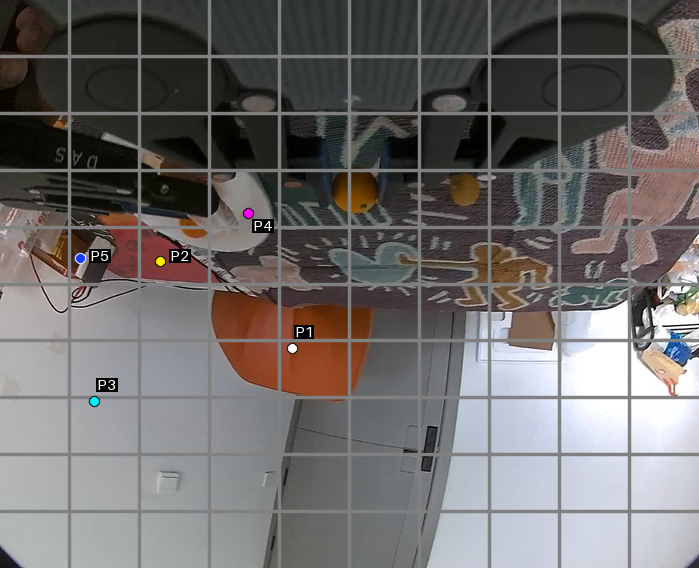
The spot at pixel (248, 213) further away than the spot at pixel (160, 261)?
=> No.
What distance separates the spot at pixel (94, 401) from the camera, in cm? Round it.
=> Roughly 67cm.
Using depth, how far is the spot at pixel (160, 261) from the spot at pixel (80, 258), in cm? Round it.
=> ~25cm
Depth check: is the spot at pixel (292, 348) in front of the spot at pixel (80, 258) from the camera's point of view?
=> No.
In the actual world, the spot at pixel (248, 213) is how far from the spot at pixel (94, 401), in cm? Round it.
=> Estimated: 85cm.
